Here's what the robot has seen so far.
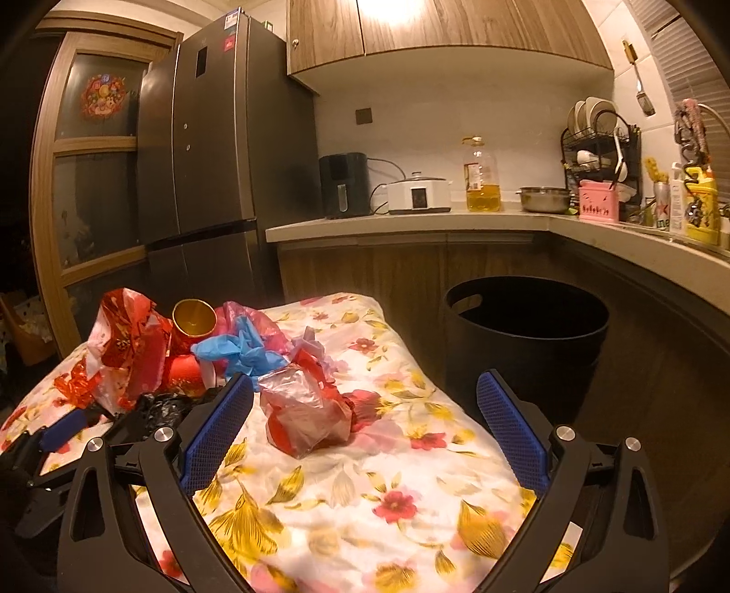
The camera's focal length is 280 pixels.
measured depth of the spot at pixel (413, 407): 265 millimetres
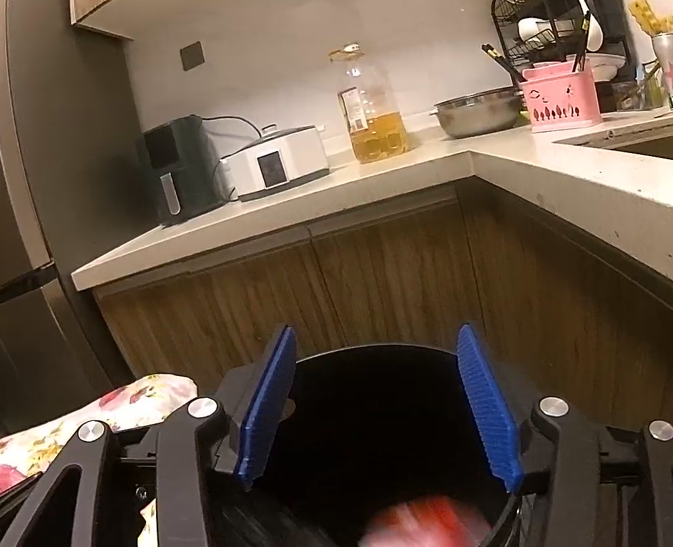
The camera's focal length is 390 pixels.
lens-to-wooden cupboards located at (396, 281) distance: 771 millimetres
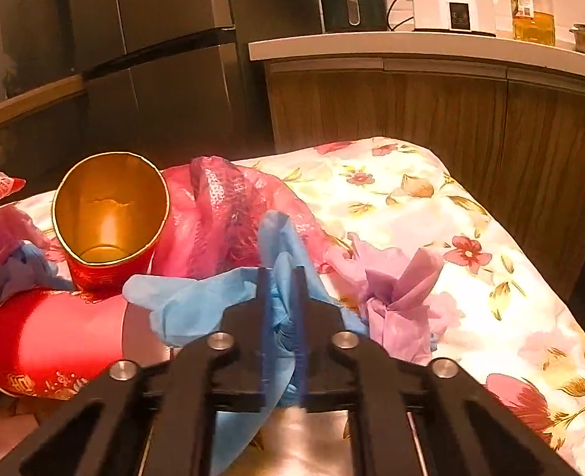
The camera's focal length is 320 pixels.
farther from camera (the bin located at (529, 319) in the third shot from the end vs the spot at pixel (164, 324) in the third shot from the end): the bin located at (529, 319) in the third shot from the end
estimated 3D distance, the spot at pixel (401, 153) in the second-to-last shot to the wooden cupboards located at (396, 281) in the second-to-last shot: 413 millimetres
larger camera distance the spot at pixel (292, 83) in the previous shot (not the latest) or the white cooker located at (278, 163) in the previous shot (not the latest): the spot at pixel (292, 83) in the previous shot (not the latest)
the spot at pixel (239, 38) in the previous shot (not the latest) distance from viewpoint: 1117 millimetres
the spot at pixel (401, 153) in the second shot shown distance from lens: 997 millimetres
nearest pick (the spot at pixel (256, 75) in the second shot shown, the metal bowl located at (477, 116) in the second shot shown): the metal bowl located at (477, 116) in the second shot shown
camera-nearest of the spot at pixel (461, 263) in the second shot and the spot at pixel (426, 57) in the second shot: the spot at pixel (461, 263) in the second shot
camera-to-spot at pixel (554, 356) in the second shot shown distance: 513 millimetres
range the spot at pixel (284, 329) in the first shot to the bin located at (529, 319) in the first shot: 425 millimetres
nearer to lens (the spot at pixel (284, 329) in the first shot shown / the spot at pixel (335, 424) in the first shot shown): the spot at pixel (335, 424) in the first shot shown
